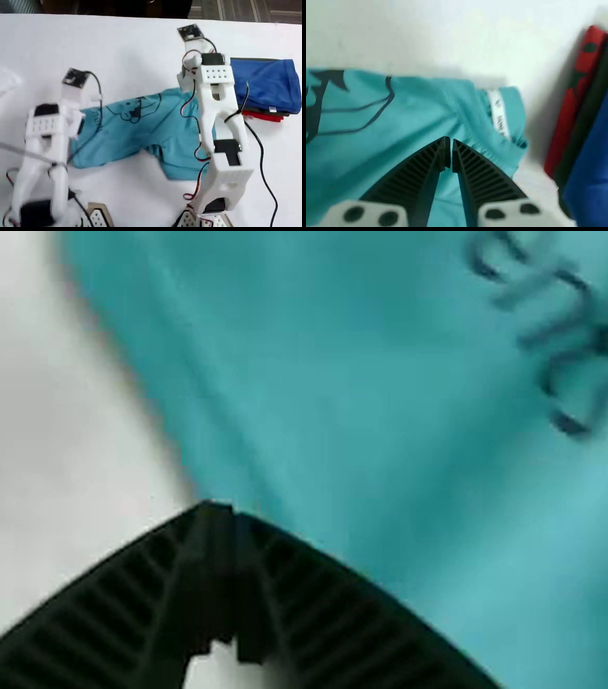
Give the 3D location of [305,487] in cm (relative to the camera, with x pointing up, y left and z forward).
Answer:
(-0.5, 0.0, 16.9)

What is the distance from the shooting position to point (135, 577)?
0.368 ft

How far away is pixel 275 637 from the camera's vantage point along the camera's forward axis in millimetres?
103

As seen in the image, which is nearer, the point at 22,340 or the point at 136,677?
the point at 136,677

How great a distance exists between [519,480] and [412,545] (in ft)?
0.07

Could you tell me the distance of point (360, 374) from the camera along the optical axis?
16.3 cm

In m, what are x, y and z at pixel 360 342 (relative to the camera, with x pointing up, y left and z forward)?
(0.020, -0.010, 0.162)

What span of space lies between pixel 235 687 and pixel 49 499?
4.9 centimetres

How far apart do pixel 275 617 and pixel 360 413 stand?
6.7 cm

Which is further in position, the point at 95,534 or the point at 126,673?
the point at 95,534

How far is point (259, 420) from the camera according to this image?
0.546 feet

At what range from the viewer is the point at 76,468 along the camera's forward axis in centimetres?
17.2

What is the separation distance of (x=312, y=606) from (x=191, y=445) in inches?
2.68

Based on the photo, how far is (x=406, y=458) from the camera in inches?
6.54

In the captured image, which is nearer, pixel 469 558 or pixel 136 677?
pixel 136 677

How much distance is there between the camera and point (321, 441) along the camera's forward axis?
167 millimetres

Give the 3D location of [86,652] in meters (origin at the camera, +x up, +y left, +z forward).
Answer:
(-0.020, 0.022, 0.098)

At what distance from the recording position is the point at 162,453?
17.0 cm

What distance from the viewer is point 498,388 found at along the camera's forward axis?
16.1 cm

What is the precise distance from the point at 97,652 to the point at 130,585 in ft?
0.04
